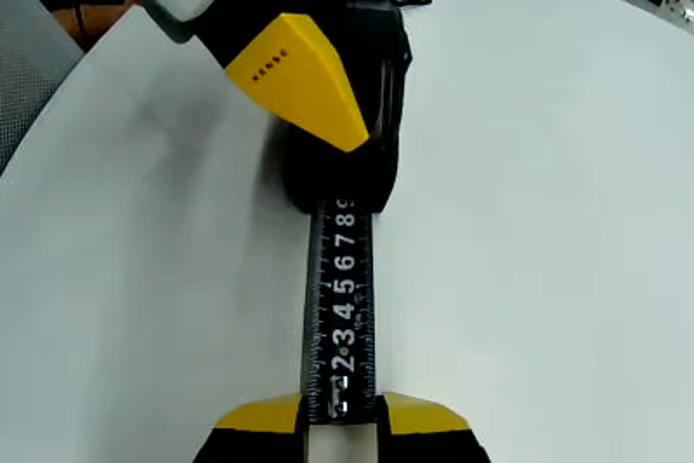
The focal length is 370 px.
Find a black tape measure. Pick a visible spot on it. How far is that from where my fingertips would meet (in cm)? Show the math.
Where the fingertips would meet: at (345, 391), depth ≈ 12.5 cm
Black tape measure: at (340, 368), depth ≈ 11.7 cm
Ahead = object depth - fingertip depth = 11.7 - 12.5 = -0.8 cm
Right of the fingertips ≈ -0.2 cm
Down from the fingertips ≈ -1.3 cm
Total distance = √(ahead² + right² + down²) = √((-0.8)² + (-0.2)² + (-1.3)²) = 1.5 cm
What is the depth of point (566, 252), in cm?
16.0
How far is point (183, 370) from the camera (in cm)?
13.4
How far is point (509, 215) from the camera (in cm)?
17.2
